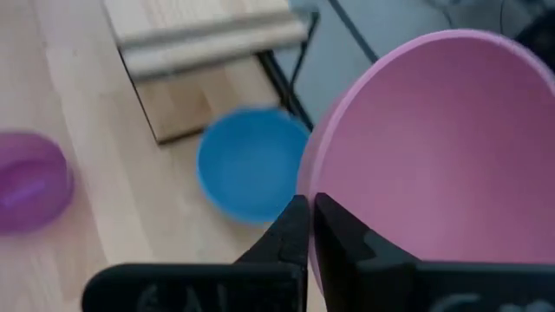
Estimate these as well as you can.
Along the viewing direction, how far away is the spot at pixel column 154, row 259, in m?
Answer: 0.329 m
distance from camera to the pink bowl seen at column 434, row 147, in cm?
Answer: 15.7 cm
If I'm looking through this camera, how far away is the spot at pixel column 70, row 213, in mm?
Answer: 328 mm
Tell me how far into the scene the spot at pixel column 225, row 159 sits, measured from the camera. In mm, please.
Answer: 375 mm
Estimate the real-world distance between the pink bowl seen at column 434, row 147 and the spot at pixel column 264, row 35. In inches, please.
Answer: 8.7 in
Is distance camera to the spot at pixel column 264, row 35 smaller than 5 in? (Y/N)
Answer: N
